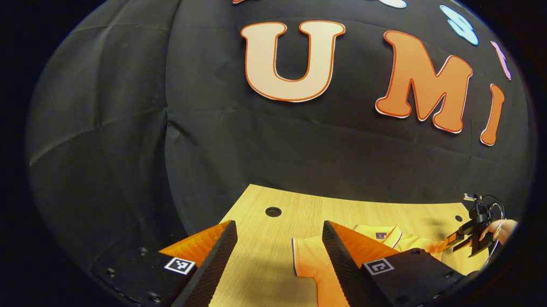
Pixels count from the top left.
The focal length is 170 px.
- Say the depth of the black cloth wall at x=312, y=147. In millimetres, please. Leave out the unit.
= 573
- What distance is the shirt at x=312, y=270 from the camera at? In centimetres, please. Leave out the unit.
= 34.1
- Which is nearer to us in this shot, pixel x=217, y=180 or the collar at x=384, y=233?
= collar at x=384, y=233
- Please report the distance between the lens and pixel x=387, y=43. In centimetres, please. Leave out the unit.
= 31.7
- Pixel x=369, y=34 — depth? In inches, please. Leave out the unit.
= 12.9
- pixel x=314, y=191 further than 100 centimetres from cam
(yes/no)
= No.
